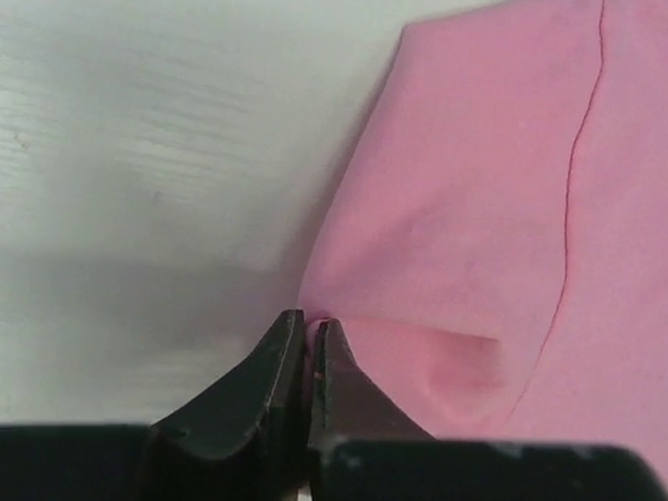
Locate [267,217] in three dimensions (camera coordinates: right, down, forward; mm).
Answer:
(-20, -10, 166)

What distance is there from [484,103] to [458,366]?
0.094 meters

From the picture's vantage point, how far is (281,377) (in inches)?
3.89

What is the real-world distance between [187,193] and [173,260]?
1.9 cm

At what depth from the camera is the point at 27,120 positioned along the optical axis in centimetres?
13.7

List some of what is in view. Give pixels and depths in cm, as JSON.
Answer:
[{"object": "pink fabric", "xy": [533, 229], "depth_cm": 21.0}]

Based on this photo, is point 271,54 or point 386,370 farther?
point 386,370

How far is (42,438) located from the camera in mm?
34

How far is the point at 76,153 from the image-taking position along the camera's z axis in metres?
0.143

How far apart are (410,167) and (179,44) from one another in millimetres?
80

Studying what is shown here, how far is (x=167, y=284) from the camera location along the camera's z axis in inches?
6.27

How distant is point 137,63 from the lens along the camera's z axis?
0.471 feet

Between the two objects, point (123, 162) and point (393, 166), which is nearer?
point (123, 162)

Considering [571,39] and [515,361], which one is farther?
[515,361]

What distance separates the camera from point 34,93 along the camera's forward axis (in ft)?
0.446

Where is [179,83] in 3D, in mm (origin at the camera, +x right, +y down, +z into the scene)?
(-41, -44, 149)

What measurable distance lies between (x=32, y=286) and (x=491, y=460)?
143 mm

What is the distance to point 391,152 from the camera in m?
0.180
